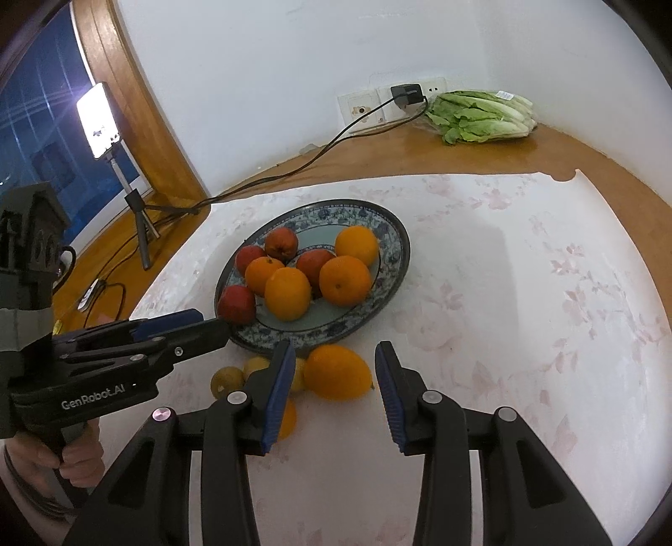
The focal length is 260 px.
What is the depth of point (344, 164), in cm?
39.0
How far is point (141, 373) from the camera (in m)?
0.083
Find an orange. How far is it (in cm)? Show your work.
Pixel: (346, 281)
Edges: (319, 281), (372, 281)
Span in pixels = 372 - 319 = 53 px
True span ~ 3.5 cm
Distance = focal length * true span / span in pixels = 260 * 3.5 / 53 = 17.2 cm
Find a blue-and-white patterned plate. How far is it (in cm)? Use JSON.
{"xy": [318, 222], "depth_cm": 26.7}
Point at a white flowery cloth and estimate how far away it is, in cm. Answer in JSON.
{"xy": [526, 302], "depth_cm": 14.5}
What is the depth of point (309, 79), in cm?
39.5
